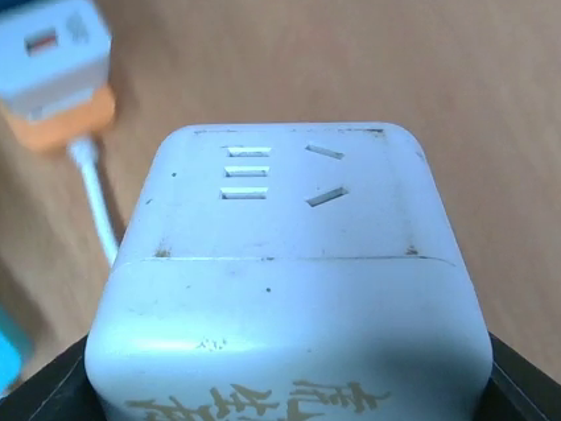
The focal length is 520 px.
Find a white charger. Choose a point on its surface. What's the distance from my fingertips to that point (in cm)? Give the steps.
Where the fingertips would meet: at (287, 352), depth ≈ 9.5 cm
White charger: at (289, 337), depth ≈ 6.7 cm
Forward = object depth - fingertip depth = 6.7 - 9.5 = -2.8 cm
Right of the fingertips ≈ 0.0 cm
Down from the fingertips ≈ -1.2 cm
Total distance = sqrt(forward^2 + right^2 + down^2) = sqrt((-2.8)^2 + 0.0^2 + (-1.2)^2) = 3.0 cm
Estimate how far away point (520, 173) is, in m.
0.375
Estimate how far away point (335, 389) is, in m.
0.070
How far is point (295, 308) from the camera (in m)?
0.070
